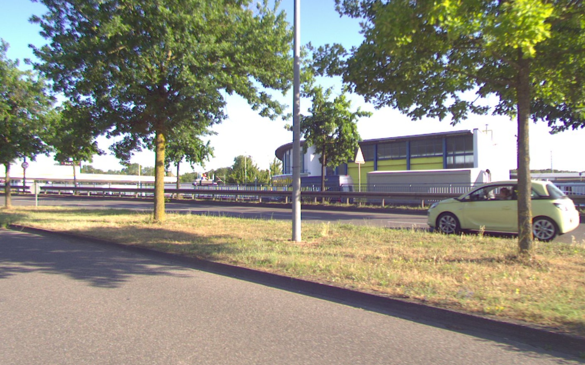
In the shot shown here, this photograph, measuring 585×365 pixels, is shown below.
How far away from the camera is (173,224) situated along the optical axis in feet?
43.4

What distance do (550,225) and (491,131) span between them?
28018 mm

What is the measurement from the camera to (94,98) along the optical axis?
1482 cm

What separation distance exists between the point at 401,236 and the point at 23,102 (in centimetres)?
2058

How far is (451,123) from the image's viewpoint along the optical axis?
7.11 m

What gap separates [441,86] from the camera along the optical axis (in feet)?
20.8

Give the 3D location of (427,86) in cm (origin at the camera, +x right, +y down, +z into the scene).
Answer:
(248, -171, 738)

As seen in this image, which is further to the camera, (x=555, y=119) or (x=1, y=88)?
(x=1, y=88)

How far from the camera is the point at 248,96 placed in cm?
1158

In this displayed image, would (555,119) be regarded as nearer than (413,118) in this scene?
No

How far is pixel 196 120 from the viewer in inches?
531

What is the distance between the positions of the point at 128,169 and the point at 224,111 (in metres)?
5.61

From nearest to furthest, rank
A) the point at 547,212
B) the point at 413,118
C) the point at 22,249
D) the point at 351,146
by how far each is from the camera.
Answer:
1. the point at 413,118
2. the point at 547,212
3. the point at 22,249
4. the point at 351,146

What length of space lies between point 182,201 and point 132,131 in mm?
14512

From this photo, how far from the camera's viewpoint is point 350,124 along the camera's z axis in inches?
834

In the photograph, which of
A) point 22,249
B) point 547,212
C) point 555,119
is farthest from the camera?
point 555,119

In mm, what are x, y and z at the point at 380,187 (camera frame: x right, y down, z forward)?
(5095, 281, 23586)

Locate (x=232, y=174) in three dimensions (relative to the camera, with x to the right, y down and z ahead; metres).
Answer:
(-7.78, -1.02, 55.18)

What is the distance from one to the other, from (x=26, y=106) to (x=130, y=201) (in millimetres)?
10361

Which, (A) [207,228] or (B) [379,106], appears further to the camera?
(A) [207,228]

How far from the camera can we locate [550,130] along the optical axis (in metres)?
15.5

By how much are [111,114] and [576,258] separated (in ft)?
49.0

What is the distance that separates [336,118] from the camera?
2146 centimetres
